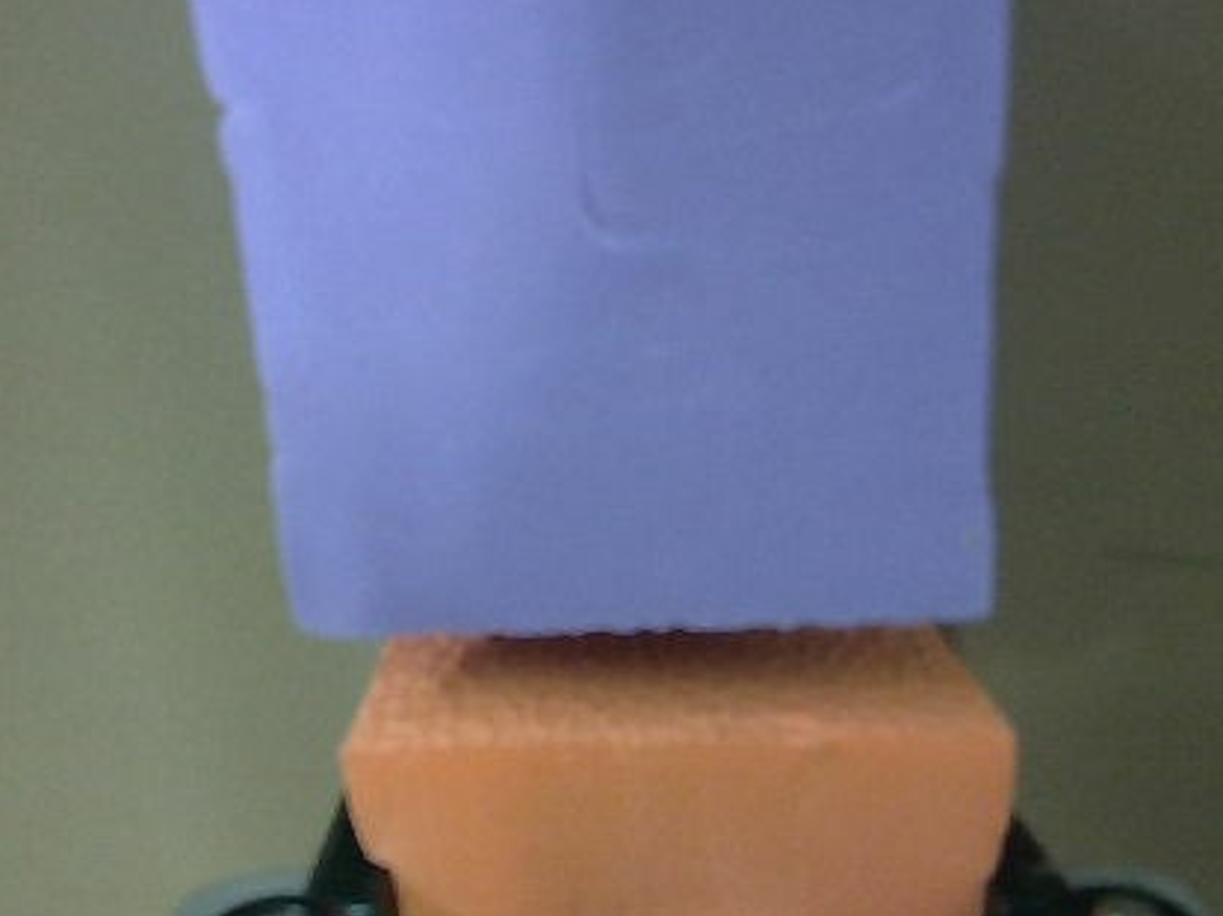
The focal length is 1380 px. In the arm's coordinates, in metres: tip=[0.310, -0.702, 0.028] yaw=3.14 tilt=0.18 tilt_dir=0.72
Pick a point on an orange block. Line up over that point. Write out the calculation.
Orange block: at (689, 864)
Going straight down, the gripper lands at: (664, 788)
Offset right in the picture ~ 0.005 m
Offset up in the picture ~ 0.014 m (measured parallel to the ground, though from here the point appears below the landing spot)
Picture right, in the arm's axes = (cos(yaw), sin(yaw)) = (cos(3.14), sin(3.14)) = (-1.000, 0.002)
Picture up, in the arm's axes = (-sin(yaw), cos(yaw)) = (-0.002, -1.000)
Move = offset right * picture right + offset up * picture up = 0.005 * (-1.000, 0.002) + 0.014 * (-0.002, -1.000) = (-0.005, -0.014) m
Goal = tip + move = (0.310, -0.702) + (-0.005, -0.014) = (0.305, -0.716) m
Distance to move = sqrt((-0.005)**2 + (-0.014)**2) = 0.015 m
Lined up before the move (within 0.02 m)? 0.015 < 0.02, so yes
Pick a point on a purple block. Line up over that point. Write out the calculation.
Purple block: at (615, 125)
Going straight down, the gripper lands at: (664, 788)
Offset right in the picture ~ 0.000 m
Offset up in the picture ~ 0.078 m
Picture right, in the arm's axes = (cos(yaw), sin(yaw)) = (cos(3.14), sin(3.14)) = (-1.000, 0.002)
Picture up, in the arm's axes = (-sin(yaw), cos(yaw)) = (-0.002, -1.000)
Move = offset right * picture right + offset up * picture up = 0.000 * (-1.000, 0.002) + 0.078 * (-0.002, -1.000) = (0.000, -0.078) m
Goal = tip + move = (0.310, -0.702) + (0.000, -0.078) = (0.310, -0.780) m
Distance to move = sqrt(0.000**2 + (-0.078)**2) = 0.078 m
Lined up before the move (within 0.02 m)? 0.078 >= 0.02, so no
